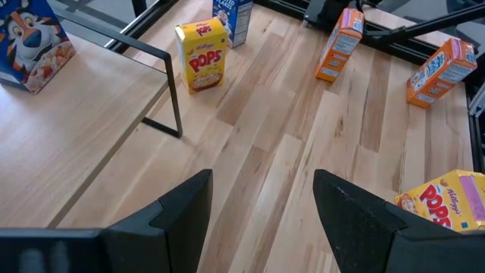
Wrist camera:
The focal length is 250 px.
How far should you strafe to line up with the blue cereal box at [38, 50] (metres)?
=> left: 0.219 m
How far should you strafe to line up with the yellow cereal box at [201, 35] (metres)?
=> left: 0.077 m
How far forward must the end effector still travel before its fingertips draw level with the yellow cereal box at [201, 35] (metres)?
=> about 0.310 m
Quick check: fingertips to the blue cereal box at [38, 50], along the approach axis, how far (metres)?
=> about 0.164 m
Where does the yellow cereal box at [201, 35] lie vertically with respect to the gripper's line of approach, according to the wrist camera (metres)?
=> up: 0.076 m
